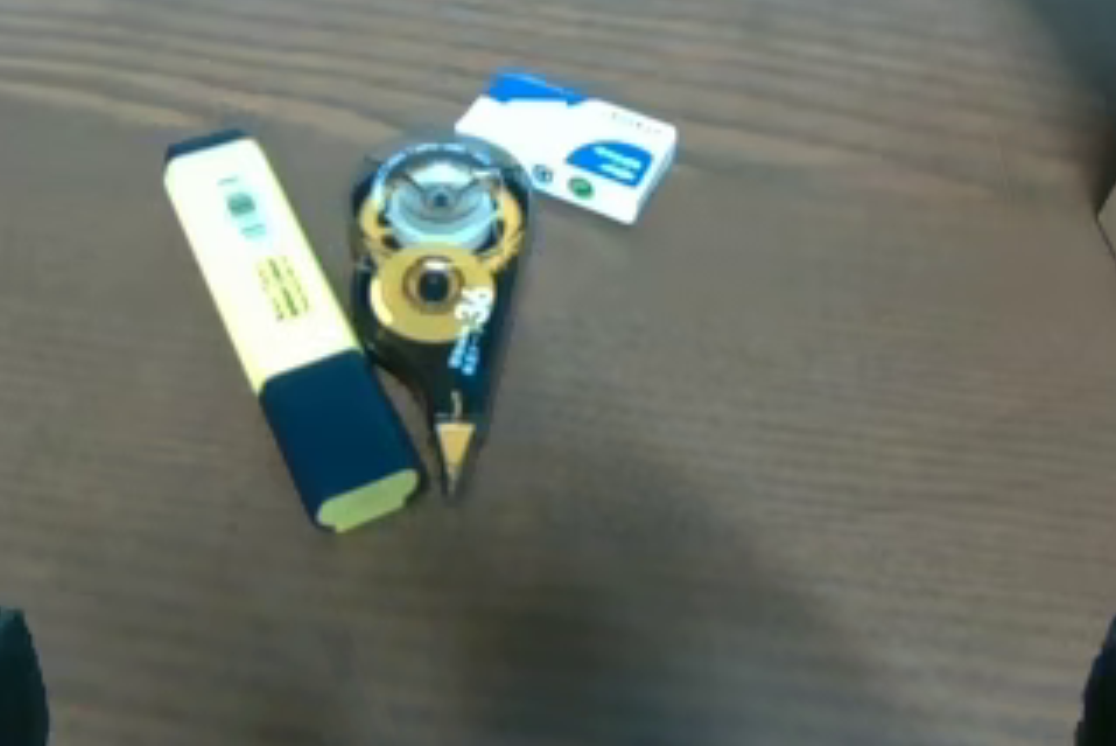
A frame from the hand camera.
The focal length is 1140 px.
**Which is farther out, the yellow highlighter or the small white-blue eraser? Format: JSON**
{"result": "small white-blue eraser"}

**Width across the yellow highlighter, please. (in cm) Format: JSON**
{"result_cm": 2.4}

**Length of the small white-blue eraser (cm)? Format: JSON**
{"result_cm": 5.3}

